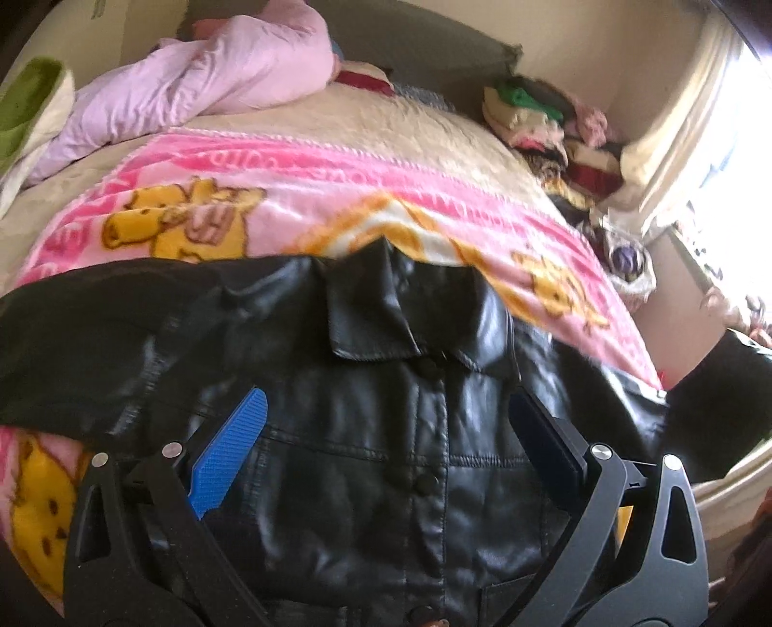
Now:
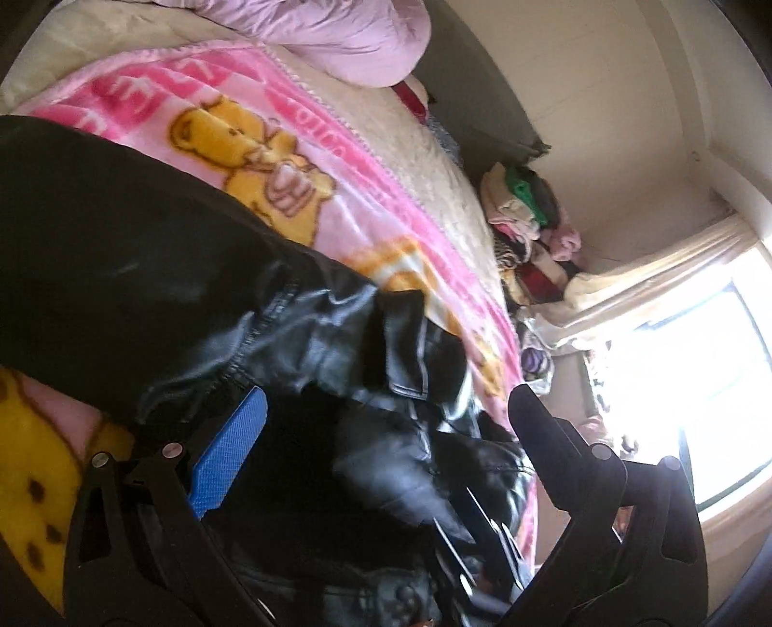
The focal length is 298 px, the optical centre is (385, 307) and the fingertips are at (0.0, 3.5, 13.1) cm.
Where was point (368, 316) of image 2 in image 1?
[311, 290]
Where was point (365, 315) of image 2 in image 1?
[306, 291]
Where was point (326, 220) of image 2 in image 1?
[255, 226]
